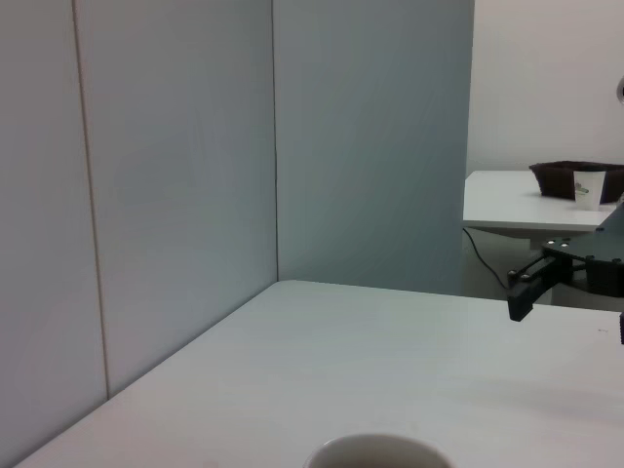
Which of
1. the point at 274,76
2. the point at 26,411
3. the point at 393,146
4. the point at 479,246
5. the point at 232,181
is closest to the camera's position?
the point at 26,411

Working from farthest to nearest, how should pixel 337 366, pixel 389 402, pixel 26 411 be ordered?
pixel 337 366
pixel 389 402
pixel 26 411

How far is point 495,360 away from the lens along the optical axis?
628mm

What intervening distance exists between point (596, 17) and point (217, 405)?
87.85 inches

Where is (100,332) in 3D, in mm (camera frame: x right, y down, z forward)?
(-189, 89, 552)

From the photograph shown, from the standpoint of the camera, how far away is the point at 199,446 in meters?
0.484

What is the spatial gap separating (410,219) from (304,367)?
1.579ft

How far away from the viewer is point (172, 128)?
62.2 centimetres

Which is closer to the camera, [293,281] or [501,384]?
[501,384]

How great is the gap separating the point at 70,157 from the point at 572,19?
222.8 centimetres

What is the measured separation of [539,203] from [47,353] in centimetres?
157.4

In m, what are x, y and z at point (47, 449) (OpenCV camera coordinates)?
(-0.207, 0.172, 0.482)

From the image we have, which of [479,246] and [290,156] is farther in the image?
[479,246]

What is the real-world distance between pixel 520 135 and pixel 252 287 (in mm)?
1886

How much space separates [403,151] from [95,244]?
1.961 ft

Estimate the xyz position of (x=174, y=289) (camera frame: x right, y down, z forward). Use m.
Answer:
(-0.144, 0.058, 0.654)

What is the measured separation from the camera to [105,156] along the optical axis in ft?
1.754

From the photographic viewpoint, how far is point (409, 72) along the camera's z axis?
3.163ft

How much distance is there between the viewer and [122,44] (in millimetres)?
542

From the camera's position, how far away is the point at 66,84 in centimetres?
48.6

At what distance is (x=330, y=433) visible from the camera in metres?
0.497

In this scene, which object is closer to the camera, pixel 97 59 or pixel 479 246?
pixel 97 59

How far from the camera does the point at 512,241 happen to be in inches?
79.37
